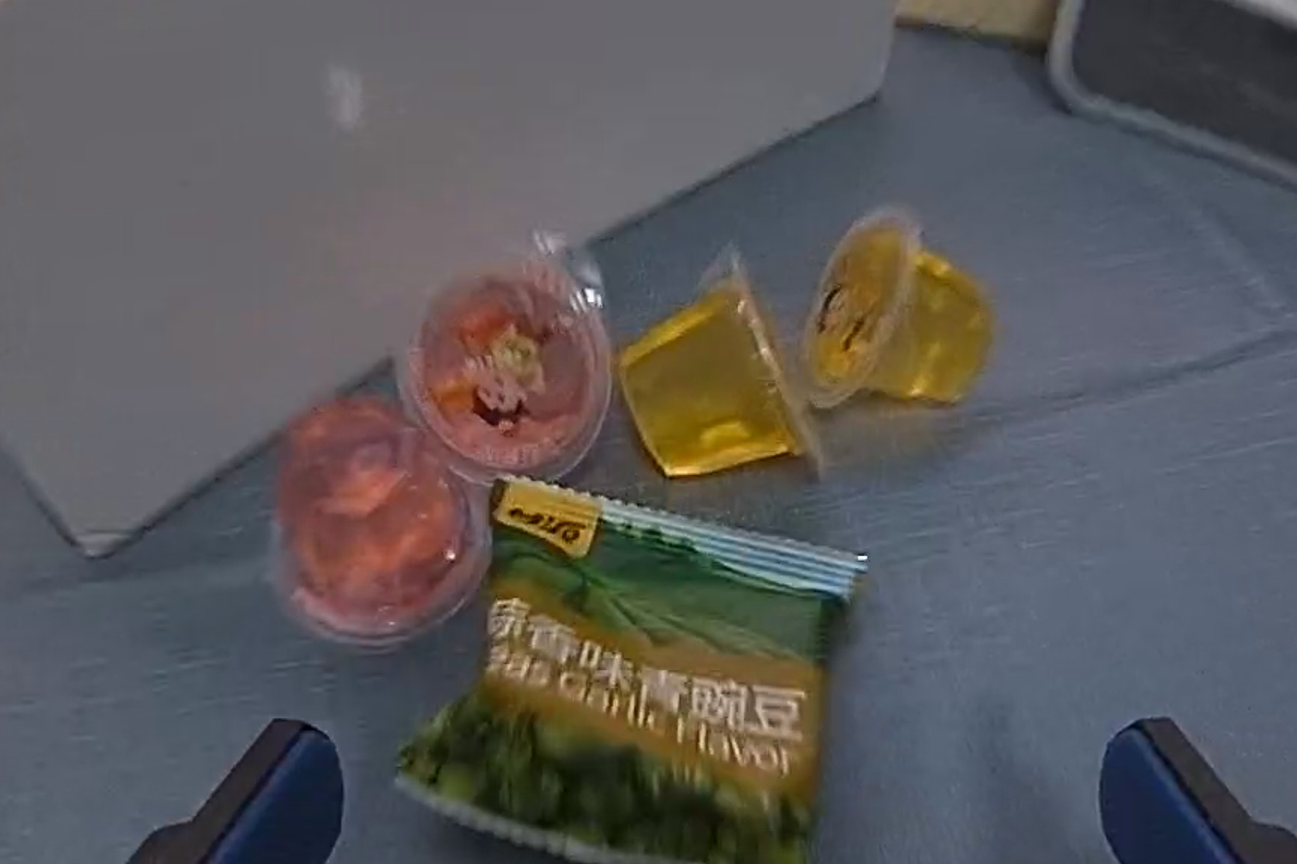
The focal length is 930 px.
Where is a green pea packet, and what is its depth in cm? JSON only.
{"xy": [648, 722], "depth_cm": 13.7}
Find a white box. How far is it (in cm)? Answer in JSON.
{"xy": [385, 53], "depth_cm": 15.9}
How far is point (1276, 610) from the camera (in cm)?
17.9
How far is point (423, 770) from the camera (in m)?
0.138
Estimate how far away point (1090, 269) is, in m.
0.250
